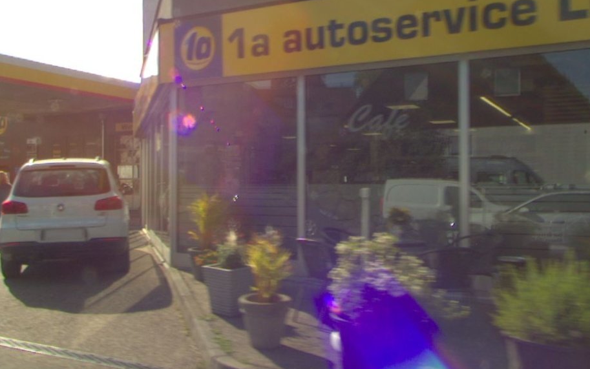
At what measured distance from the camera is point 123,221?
873cm

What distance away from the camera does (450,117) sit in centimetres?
1536

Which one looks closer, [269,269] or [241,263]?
[269,269]

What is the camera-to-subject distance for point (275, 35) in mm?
7699

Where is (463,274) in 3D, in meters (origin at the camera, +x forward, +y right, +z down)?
(5.34, 1.36, 0.71)

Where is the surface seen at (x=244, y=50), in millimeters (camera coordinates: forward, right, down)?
(7907, -643, -1620)

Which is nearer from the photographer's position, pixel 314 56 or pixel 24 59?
pixel 314 56

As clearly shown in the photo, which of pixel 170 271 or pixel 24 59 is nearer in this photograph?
pixel 170 271

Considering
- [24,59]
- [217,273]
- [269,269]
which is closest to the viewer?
[269,269]

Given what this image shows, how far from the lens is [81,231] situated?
8.41 metres

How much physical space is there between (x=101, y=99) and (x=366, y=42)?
2169 centimetres

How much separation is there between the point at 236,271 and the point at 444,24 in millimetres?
3339

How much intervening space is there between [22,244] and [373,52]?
5149 millimetres

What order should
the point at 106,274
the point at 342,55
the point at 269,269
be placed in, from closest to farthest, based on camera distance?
the point at 269,269
the point at 342,55
the point at 106,274

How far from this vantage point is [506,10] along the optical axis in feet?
21.6

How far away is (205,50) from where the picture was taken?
8192mm

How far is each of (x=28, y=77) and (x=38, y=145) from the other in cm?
1033

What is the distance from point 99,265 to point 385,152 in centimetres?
1295

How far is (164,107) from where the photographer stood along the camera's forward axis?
400 inches

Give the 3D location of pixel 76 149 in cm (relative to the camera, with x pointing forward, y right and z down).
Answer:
(2994, -1058, -161)

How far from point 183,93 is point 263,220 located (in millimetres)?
2877

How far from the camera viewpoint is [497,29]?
6.60 metres

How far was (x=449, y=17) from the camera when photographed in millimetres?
6819
